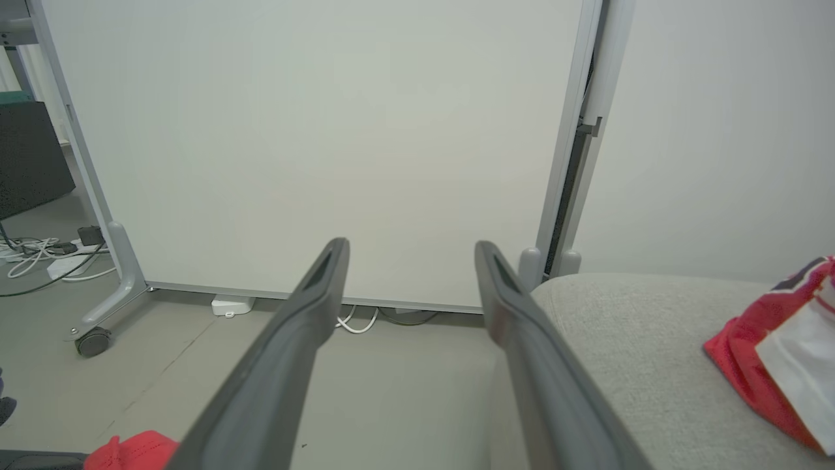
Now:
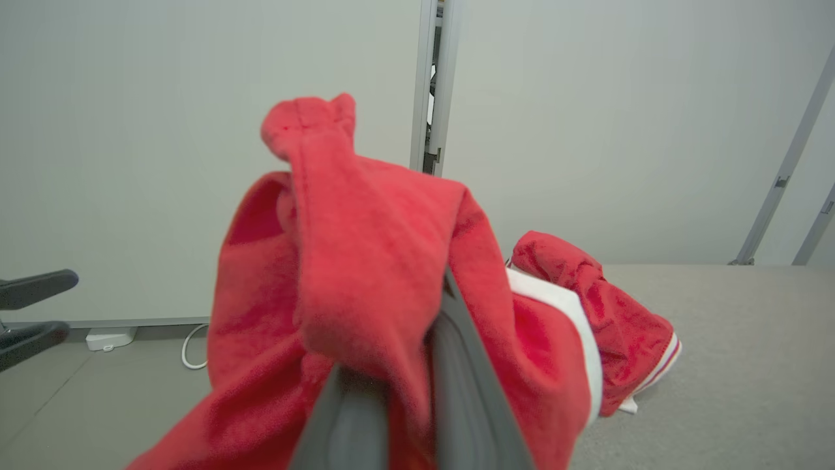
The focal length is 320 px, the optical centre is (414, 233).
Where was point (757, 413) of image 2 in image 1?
out of view
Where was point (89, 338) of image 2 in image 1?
[214, 303]
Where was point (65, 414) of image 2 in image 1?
[186, 376]
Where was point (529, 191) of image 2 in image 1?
[718, 176]
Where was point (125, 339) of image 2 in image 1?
[245, 308]
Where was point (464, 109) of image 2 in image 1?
[640, 61]
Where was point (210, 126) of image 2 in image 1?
[333, 92]
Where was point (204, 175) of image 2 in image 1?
[325, 147]
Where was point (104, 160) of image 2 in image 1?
[233, 130]
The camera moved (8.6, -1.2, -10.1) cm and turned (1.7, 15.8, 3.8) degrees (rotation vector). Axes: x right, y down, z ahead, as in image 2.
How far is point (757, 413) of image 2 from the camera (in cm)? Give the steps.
In image 1: out of view, so can't triangulate
Depth ~ 27.0 cm
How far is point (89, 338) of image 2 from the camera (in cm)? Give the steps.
In image 1: (214, 303)
Lens distortion: too large to triangulate
Depth ~ 73.0 cm
